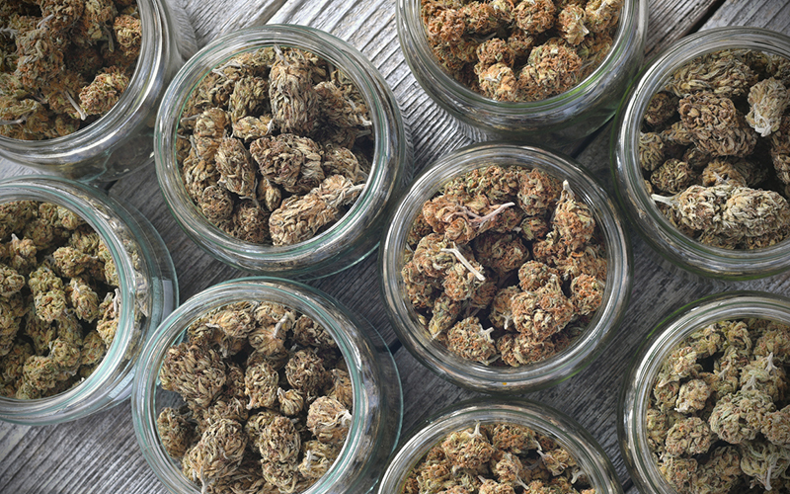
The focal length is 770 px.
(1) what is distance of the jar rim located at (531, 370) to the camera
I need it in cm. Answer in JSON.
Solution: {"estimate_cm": 24.7}
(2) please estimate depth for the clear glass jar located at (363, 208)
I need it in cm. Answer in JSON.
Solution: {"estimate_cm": 25.2}
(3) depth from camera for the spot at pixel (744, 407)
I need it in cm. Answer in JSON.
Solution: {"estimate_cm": 23.3}
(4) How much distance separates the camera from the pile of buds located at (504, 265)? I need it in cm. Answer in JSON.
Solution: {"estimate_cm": 24.6}
